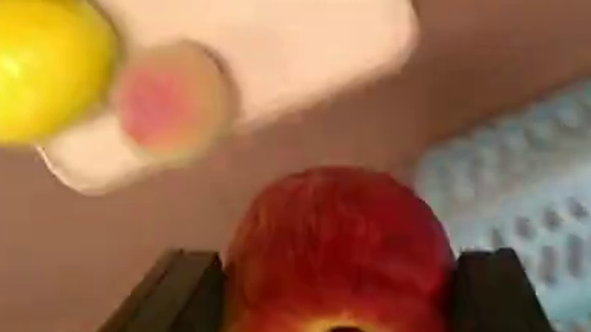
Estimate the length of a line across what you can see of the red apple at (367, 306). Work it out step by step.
Actual size ~ 5.0 cm
Endpoints: (226, 290), (447, 316)
Apparent size = sqrt((447 - 226)**2 + (316 - 290)**2) = 223 px
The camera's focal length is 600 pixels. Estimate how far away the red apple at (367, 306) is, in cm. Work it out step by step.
Distance = focal length * actual size / apparent size = 600 * 5.0 / 223 = 13.5 cm
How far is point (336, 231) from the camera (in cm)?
12.9
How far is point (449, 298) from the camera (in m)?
0.133
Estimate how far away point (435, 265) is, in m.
0.132
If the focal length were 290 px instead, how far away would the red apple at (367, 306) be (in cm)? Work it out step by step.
Distance = focal length * actual size / apparent size = 290 * 5.0 / 223 = 6.5 cm
